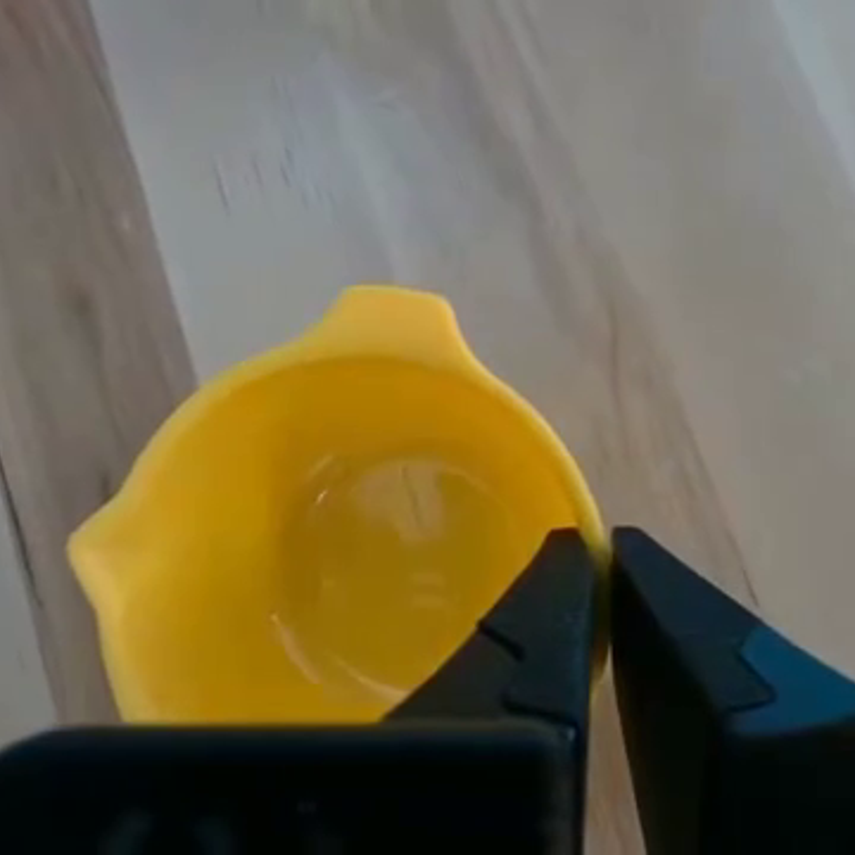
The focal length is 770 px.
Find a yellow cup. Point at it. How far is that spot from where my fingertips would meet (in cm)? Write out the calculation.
Where the fingertips would meet: pixel (602, 561), depth ≈ 10.9 cm
Yellow cup: pixel (352, 488), depth ≈ 13.9 cm
Forward = object depth - fingertip depth = 13.9 - 10.9 = 3.0 cm
Right of the fingertips ≈ -4.2 cm
Down from the fingertips ≈ -0.8 cm
Straight-line distance = √(forward² + right² + down²) = √(3.0² + (-4.2)² + (-0.8)²) = 5.2 cm
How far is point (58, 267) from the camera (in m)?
0.157
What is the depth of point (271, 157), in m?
0.158
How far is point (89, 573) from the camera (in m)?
0.100
